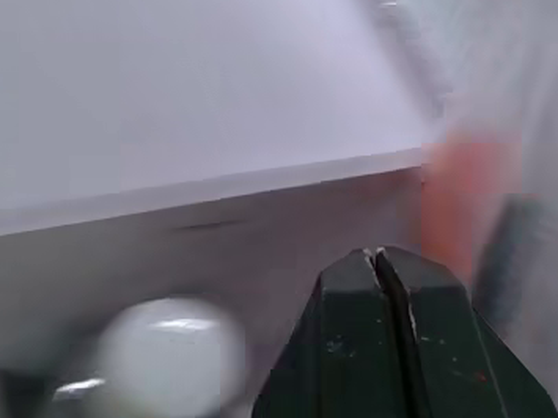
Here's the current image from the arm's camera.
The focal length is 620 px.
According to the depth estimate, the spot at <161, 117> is 12 cm from the camera.
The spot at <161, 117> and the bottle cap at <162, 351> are 5 cm apart.
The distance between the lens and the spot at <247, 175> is 12 cm.
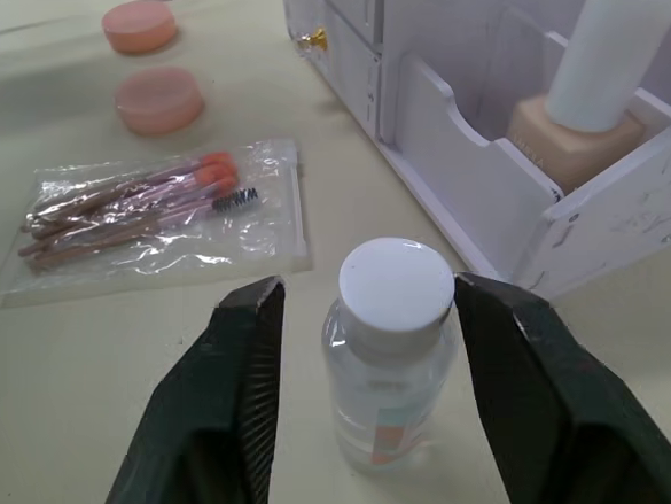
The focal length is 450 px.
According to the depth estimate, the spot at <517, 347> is 7 cm from the camera.
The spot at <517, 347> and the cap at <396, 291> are 3 cm apart.
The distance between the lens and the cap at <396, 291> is 9 cm.
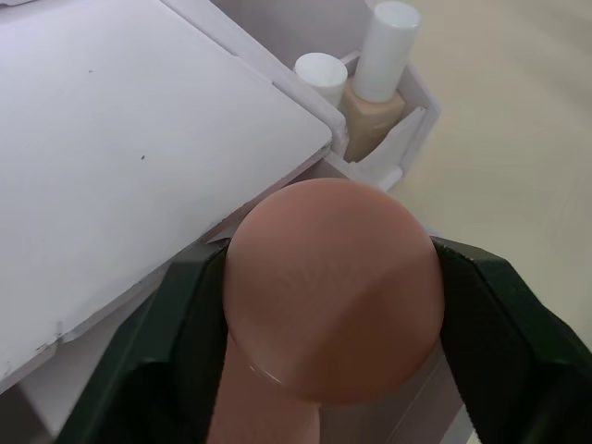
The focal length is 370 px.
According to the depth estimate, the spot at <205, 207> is 10 cm from the camera.
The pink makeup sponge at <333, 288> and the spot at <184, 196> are 5 cm apart.
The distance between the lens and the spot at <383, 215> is 8 cm.
